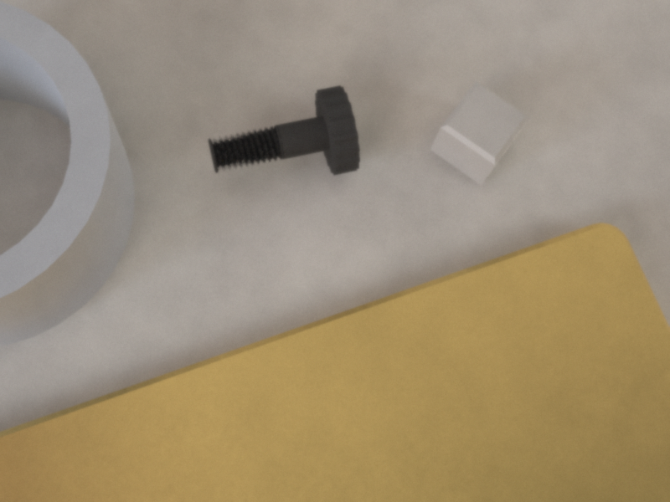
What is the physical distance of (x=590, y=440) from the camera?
10.59 inches

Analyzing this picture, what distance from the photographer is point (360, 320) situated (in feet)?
0.899

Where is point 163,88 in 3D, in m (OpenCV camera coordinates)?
(-0.060, -0.057, 0.304)

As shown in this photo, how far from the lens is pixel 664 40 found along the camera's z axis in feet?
1.066

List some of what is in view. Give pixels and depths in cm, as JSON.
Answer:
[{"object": "bolt", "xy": [299, 138], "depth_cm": 28.1}]

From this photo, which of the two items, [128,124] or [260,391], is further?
[128,124]

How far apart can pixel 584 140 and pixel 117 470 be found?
194mm

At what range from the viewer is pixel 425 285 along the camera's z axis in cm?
28.0

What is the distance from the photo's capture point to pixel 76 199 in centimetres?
24.1

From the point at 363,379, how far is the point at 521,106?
118mm

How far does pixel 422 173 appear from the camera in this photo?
11.91 inches

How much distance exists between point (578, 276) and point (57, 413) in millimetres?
170

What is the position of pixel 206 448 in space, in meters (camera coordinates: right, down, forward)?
(-0.039, 0.059, 0.260)

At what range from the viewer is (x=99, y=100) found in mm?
249

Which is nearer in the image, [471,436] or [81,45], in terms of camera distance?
[471,436]

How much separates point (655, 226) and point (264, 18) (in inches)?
6.22

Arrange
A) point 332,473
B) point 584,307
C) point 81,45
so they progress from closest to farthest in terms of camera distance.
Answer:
point 332,473, point 584,307, point 81,45

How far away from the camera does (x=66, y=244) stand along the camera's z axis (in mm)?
237
